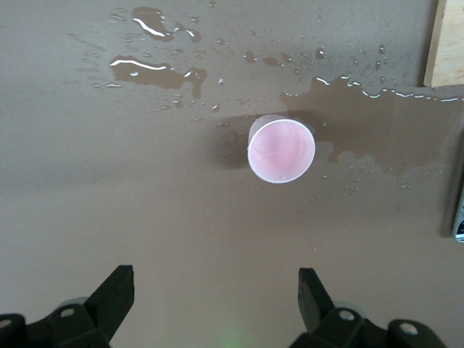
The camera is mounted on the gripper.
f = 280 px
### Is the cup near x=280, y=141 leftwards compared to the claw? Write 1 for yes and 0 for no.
0

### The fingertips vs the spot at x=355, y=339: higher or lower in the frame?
In the frame, the fingertips appear higher than the spot at x=355, y=339.

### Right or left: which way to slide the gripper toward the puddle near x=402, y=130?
My answer: right.

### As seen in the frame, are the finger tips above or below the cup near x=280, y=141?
The finger tips appear below the cup near x=280, y=141 in the frame.

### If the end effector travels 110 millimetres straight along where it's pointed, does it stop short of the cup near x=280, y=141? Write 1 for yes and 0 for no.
1

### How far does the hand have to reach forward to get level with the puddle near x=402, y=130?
About 25.3 centimetres along the axis.

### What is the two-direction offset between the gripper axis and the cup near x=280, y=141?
The sideways and vertical offset from the gripper's axis to the cup near x=280, y=141 is 7.5 centimetres to the right and 9.1 centimetres up.

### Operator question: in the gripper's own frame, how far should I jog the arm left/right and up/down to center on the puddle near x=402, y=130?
Go 25.4 centimetres to the right and 10.9 centimetres up.

